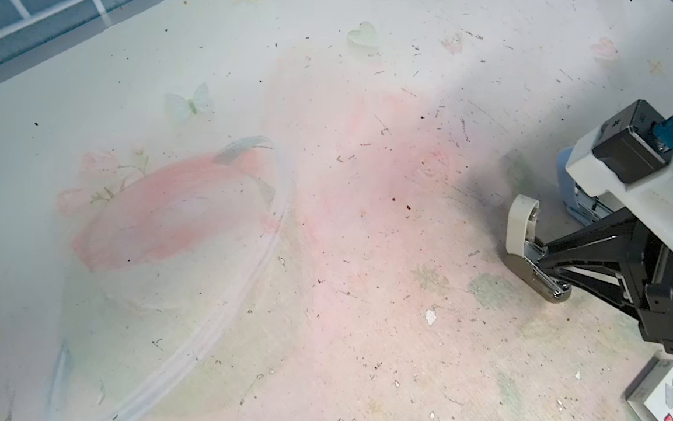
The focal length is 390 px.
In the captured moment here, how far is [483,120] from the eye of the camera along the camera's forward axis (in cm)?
41.4

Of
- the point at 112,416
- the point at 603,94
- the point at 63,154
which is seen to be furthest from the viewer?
the point at 603,94

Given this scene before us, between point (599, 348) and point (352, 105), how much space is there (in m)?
0.315

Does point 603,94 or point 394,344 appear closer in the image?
point 394,344

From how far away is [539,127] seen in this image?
41.8 cm

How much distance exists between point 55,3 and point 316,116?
267 mm

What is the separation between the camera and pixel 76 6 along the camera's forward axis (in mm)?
415

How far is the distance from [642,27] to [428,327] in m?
0.470

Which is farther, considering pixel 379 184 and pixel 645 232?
pixel 379 184

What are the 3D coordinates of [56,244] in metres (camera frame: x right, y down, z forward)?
(-0.224, 0.026, 0.328)

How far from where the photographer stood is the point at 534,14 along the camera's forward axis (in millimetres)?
481

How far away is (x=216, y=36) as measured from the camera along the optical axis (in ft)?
1.377

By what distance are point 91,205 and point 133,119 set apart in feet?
0.274

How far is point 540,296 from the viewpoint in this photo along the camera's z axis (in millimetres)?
348

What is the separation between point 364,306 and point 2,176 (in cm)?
32.0

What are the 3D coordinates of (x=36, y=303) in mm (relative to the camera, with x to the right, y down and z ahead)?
(-229, 67, 310)

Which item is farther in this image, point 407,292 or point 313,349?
point 407,292

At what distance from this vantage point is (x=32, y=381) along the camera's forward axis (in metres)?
0.290

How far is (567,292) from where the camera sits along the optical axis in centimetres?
33.6

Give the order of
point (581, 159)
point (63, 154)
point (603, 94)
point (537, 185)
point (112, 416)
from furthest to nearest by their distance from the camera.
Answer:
point (603, 94), point (537, 185), point (63, 154), point (112, 416), point (581, 159)

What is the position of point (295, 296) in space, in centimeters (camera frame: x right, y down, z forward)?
(-3.3, 6.9, 32.9)

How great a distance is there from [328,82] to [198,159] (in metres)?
0.148

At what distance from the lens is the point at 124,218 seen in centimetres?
34.1
